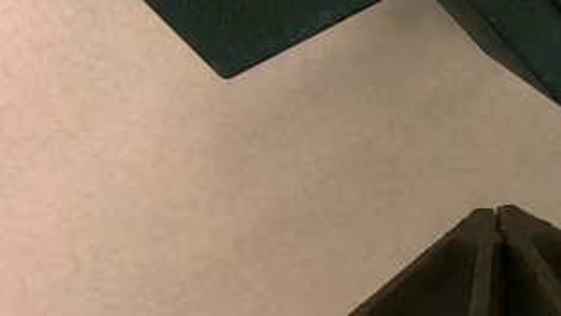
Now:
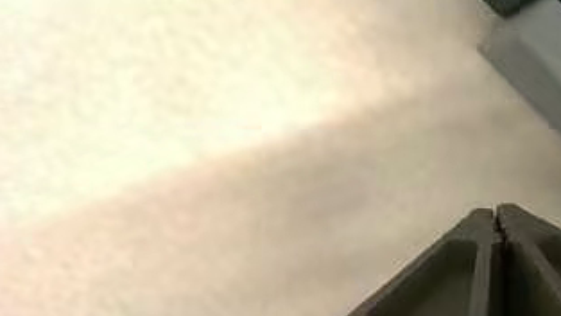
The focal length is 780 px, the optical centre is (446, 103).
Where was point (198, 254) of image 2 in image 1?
out of view
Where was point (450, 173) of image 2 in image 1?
out of view
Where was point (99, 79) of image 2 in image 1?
out of view
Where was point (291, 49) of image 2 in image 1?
out of view
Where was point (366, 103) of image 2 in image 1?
out of view
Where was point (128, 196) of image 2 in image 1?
out of view
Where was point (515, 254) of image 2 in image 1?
on the gripper
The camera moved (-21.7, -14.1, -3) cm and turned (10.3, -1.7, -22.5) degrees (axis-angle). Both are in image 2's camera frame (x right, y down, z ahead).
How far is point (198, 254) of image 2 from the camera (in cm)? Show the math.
In image 1: out of view, so can't triangulate
Depth ≈ 22.3 cm
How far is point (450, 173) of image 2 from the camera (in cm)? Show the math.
In image 1: out of view, so can't triangulate
Depth ≈ 22.7 cm
